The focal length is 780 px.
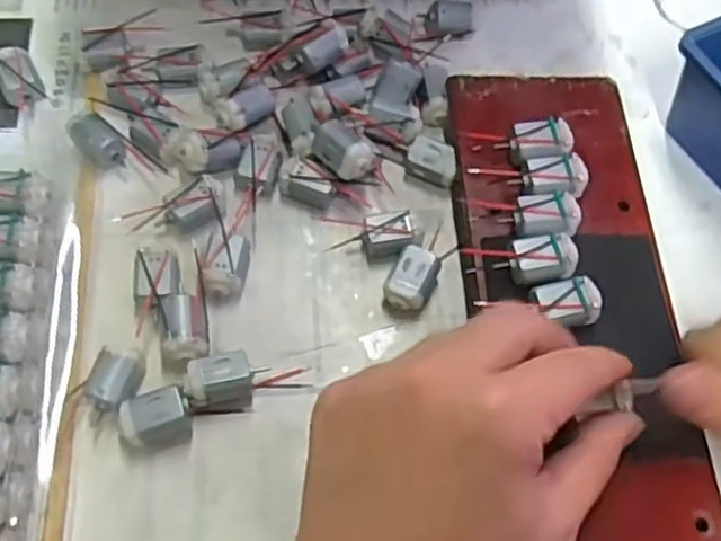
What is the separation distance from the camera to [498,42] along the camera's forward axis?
1.399ft

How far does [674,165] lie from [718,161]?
0.02 metres

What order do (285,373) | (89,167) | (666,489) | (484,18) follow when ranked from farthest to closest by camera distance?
(484,18), (89,167), (285,373), (666,489)

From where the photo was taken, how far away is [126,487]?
31.4 centimetres

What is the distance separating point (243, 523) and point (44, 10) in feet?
0.96

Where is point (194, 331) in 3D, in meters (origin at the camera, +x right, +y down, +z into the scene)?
(-0.071, 0.026, 0.331)

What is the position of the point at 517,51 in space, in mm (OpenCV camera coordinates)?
(86, -121, 426)

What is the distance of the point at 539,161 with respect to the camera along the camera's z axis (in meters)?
0.35

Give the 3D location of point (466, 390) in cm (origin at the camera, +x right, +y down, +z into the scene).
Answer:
(3.2, 3.6, 23.2)

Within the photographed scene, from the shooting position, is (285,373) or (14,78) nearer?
(285,373)

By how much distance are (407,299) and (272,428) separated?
0.08m

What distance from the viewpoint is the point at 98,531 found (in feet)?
1.00

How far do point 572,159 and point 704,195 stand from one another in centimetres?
9.0

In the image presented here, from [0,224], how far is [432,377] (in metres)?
0.20

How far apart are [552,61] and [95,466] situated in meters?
0.31

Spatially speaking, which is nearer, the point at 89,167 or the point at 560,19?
the point at 89,167

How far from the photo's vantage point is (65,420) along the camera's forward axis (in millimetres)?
317

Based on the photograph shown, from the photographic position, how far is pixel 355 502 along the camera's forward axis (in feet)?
0.80

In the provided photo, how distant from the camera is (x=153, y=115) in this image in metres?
0.38

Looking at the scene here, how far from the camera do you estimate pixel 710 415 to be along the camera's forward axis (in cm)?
27.0

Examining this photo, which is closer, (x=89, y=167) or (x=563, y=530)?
(x=563, y=530)

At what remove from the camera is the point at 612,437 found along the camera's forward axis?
28.1 centimetres

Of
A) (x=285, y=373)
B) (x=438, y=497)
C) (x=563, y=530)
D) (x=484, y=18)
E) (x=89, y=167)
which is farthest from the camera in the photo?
(x=484, y=18)
